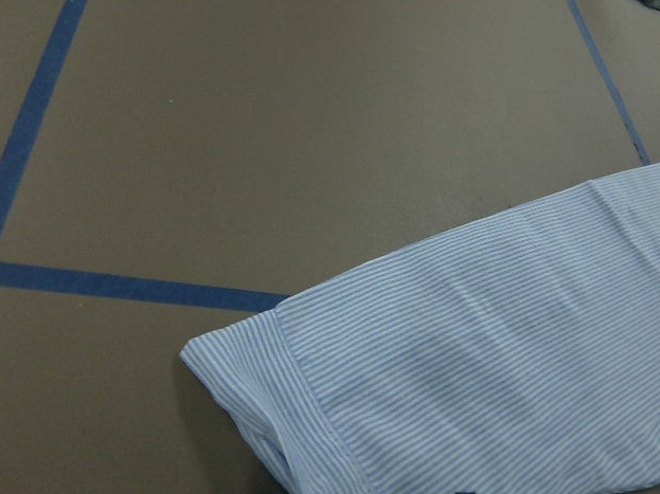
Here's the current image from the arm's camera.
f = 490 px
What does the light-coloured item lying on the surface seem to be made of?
It seems to be made of woven fabric.
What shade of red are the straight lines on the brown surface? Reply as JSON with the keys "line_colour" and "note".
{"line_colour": "dark blue", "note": "The lines on the brown surface are not red; they are dark blue."}
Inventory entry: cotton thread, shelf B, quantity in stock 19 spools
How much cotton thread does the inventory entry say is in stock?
19 spools
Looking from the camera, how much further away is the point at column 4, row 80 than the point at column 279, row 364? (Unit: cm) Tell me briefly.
Just about 3.0 cm.
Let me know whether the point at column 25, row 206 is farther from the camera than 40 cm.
no
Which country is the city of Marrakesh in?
Morocco
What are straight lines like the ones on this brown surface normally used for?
Lines like these are normally used to mark out areas or positions on a surface.
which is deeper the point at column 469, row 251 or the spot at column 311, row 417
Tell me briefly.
The point at column 469, row 251, it's more distant.
